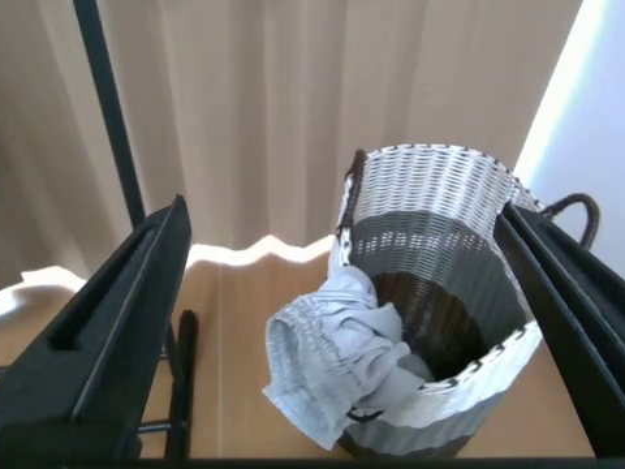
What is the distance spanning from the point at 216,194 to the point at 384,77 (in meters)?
0.452

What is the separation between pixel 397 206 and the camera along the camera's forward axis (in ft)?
2.674

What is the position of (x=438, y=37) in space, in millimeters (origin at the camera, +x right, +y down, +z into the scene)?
(243, -380, 809)

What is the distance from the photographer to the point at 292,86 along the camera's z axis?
854 millimetres

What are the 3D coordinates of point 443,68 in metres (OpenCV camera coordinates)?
(0.265, -0.334, 0.846)

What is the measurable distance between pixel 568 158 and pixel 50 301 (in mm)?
1111

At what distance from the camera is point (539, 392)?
2.776 feet

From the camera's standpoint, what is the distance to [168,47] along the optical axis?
2.441 ft

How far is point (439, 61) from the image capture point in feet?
2.752

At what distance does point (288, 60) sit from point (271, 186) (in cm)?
29.6

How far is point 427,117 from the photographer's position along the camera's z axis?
2.991 feet

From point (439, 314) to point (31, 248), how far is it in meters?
0.891

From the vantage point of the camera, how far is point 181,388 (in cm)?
75.2

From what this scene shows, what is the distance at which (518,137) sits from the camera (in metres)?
0.954

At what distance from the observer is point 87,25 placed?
0.404m

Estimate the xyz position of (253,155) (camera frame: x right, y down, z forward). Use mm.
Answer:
(-129, -173, 933)

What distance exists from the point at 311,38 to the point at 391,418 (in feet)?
2.228

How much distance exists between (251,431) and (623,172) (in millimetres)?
813
